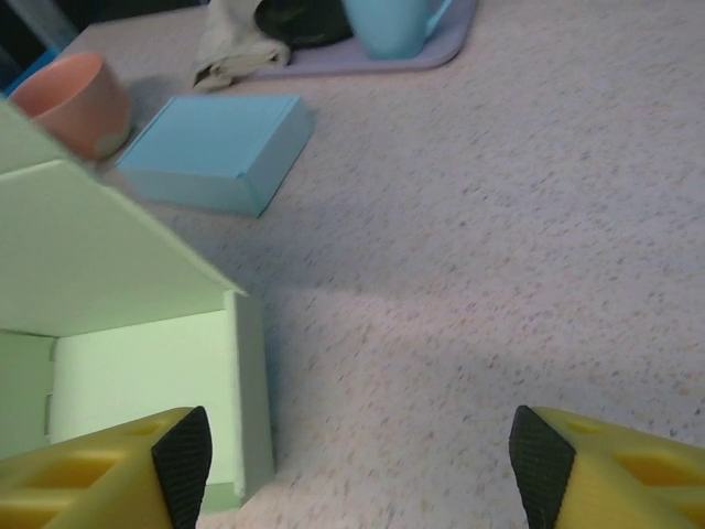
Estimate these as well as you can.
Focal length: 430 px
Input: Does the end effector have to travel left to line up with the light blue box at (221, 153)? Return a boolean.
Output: True
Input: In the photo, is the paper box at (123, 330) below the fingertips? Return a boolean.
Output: False
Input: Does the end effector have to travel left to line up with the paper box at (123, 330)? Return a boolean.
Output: True
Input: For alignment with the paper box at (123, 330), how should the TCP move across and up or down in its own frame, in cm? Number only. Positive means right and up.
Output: [-15.8, -9.3]
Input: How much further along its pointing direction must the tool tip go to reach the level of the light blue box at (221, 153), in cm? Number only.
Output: 29.2
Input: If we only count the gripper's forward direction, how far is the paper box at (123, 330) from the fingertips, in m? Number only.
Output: 0.172
